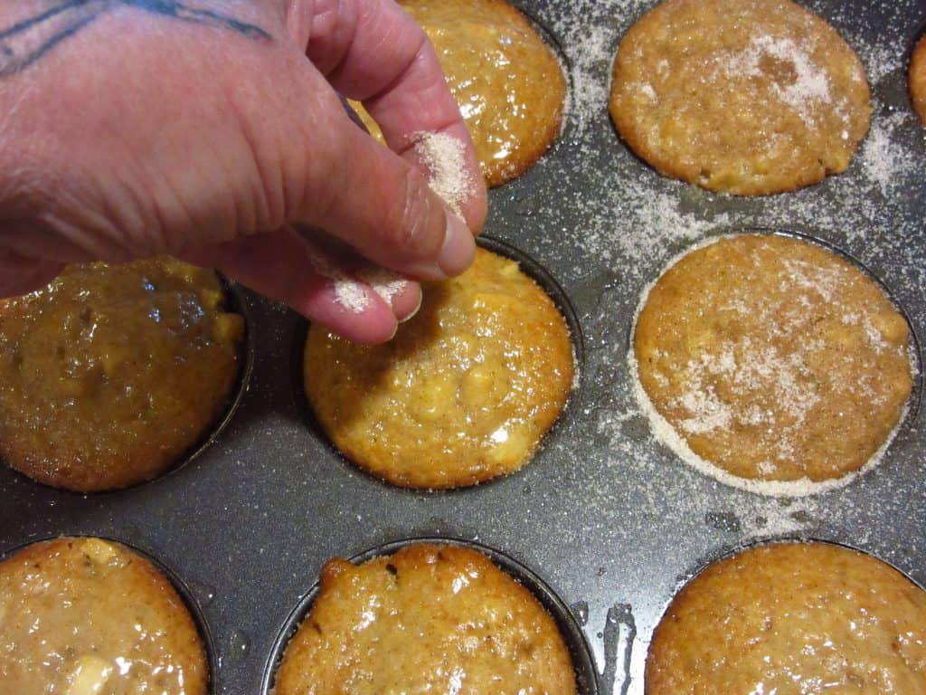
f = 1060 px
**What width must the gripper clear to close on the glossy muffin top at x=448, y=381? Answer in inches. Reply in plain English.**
My estimate is 2.6 inches.

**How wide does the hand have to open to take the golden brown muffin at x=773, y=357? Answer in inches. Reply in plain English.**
That'd be about 2.8 inches.

